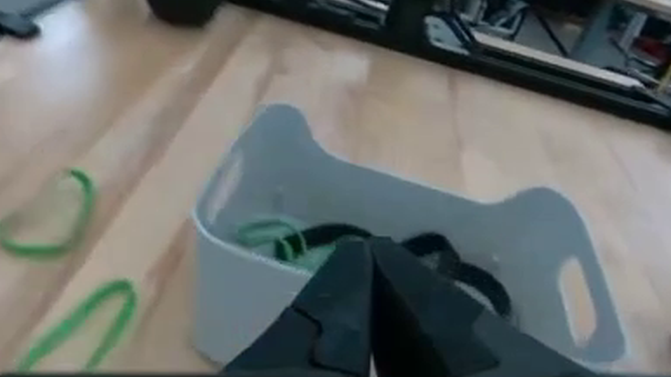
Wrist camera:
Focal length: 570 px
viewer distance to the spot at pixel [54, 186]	34 centimeters
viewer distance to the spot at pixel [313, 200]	36 centimeters
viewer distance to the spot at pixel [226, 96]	49 centimeters
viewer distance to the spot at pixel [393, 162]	47 centimeters
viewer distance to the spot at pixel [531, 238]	34 centimeters
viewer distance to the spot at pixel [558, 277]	32 centimeters
